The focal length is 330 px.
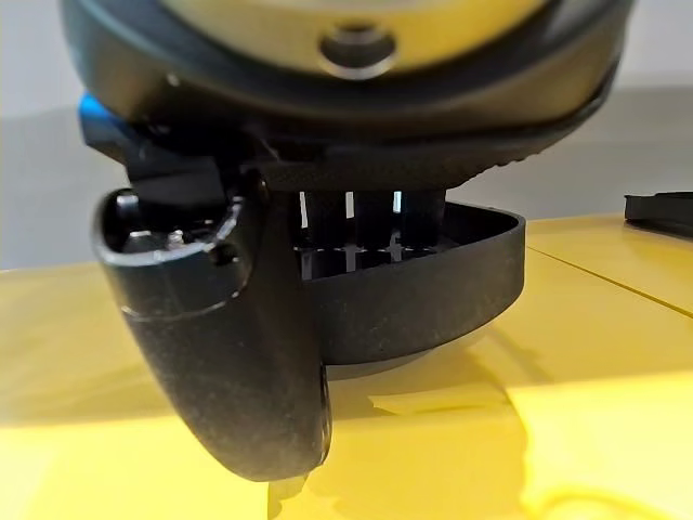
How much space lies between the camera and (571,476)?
10.1 centimetres

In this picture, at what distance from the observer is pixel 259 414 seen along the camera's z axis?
0.249 feet

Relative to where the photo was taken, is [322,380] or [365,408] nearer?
[322,380]

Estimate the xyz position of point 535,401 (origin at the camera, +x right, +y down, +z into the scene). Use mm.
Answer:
(75, 50, 128)

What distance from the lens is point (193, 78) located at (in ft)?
0.153

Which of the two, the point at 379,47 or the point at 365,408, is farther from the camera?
the point at 365,408

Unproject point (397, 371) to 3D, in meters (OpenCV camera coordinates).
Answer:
(0.024, 0.045, 0.151)

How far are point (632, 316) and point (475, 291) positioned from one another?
0.474ft

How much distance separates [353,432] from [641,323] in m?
0.163

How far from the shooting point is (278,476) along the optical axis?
8.9cm

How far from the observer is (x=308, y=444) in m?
0.086

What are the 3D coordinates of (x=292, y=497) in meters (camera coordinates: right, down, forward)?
(-0.017, 0.073, 0.106)

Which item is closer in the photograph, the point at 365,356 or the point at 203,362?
the point at 203,362

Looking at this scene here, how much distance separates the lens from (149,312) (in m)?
0.060

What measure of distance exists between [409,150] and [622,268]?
26.7cm

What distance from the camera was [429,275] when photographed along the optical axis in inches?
3.54

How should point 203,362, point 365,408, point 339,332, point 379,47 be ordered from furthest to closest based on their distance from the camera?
1. point 365,408
2. point 339,332
3. point 203,362
4. point 379,47

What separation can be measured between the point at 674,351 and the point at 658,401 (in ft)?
0.134

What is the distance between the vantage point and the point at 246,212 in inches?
2.43

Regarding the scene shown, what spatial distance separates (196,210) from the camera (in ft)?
0.208

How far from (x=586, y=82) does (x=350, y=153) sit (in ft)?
0.128

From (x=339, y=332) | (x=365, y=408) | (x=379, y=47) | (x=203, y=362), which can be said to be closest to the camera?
(x=379, y=47)

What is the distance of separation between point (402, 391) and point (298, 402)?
69 millimetres
